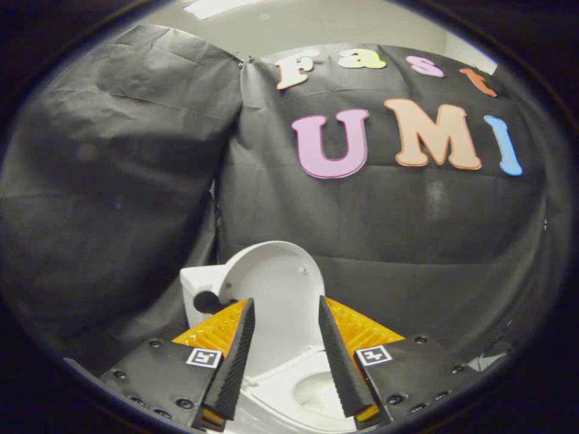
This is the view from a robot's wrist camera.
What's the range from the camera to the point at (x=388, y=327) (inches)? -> ~21.5 inches
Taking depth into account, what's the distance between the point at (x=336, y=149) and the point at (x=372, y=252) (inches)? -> ~17.2 inches
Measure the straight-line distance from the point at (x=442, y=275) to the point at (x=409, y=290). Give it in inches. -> ~5.1 inches
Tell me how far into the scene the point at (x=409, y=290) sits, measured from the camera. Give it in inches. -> ~20.9 inches
